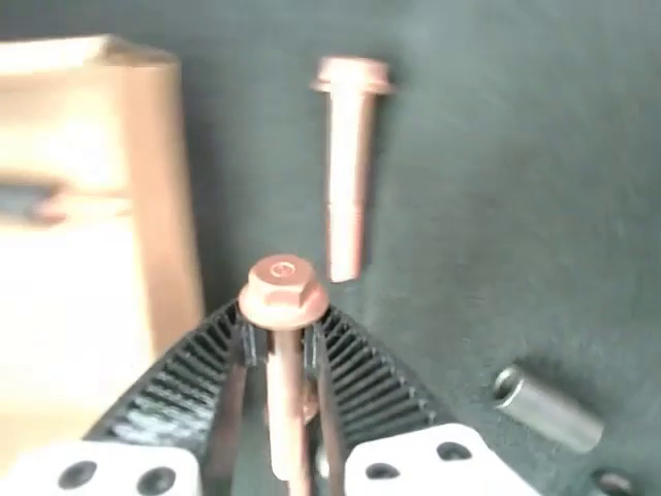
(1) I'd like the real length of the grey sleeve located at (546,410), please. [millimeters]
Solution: Maybe 43 mm.
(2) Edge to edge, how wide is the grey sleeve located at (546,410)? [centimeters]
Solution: Probably around 1.7 cm.
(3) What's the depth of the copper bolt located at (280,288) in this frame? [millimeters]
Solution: The camera is 112 mm from the copper bolt located at (280,288).
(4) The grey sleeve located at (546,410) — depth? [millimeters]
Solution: It's 169 mm away.
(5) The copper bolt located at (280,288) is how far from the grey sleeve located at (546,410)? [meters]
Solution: That's roughly 0.118 m.
